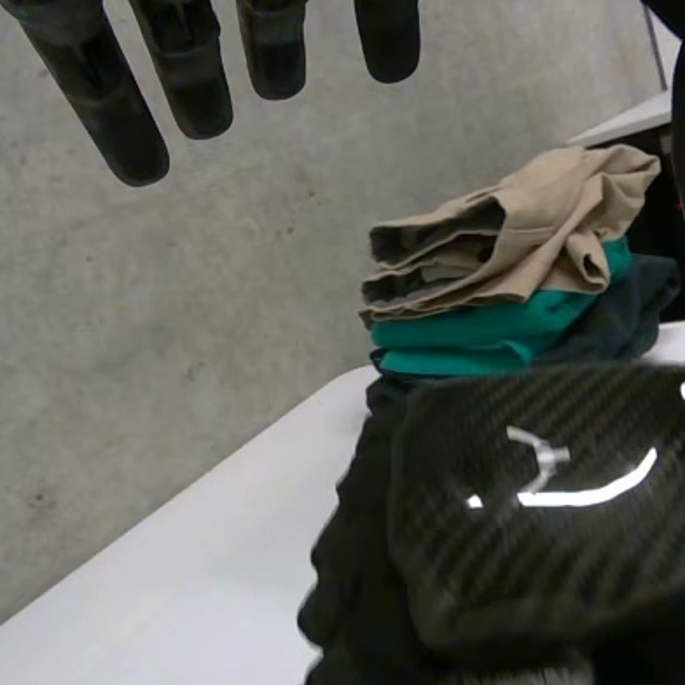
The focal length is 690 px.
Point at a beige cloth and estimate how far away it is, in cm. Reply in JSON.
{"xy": [525, 235], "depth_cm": 51.2}
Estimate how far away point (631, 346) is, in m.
0.576
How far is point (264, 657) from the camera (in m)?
0.411
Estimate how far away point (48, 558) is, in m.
0.624
